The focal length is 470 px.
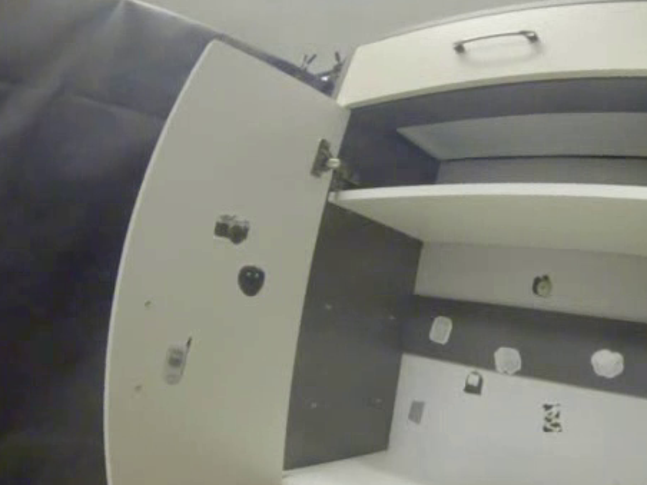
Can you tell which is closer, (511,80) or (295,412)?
(511,80)

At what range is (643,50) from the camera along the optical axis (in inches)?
14.70

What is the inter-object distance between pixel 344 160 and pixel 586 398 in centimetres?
52.7

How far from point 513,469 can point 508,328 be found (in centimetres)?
25.4

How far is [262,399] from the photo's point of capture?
55.6 centimetres

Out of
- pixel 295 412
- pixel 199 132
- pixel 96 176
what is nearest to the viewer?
pixel 199 132

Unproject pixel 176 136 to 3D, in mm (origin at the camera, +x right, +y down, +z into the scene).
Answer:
(-171, -139, 496)

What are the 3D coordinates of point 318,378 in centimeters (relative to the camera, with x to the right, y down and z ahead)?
(-1.3, 21.8, 63.4)

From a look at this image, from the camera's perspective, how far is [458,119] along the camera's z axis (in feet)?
2.06

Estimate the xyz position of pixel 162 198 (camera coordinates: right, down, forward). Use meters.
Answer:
(-0.178, -0.061, 0.485)

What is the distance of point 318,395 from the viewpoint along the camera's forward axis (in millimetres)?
632

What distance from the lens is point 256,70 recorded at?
56.5cm

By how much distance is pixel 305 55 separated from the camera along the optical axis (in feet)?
4.11

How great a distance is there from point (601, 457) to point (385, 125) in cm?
65.7

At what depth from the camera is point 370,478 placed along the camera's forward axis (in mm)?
581

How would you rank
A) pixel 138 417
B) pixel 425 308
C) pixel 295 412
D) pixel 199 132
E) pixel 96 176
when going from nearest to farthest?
pixel 138 417
pixel 199 132
pixel 295 412
pixel 425 308
pixel 96 176

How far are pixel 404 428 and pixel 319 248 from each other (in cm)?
38.5

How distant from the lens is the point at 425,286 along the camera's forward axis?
0.76m

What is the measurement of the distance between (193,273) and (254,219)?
4.31 inches

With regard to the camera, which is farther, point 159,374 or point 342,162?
point 342,162

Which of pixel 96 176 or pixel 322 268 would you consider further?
pixel 96 176

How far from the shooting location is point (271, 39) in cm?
122.8

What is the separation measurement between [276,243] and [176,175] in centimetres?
16.8
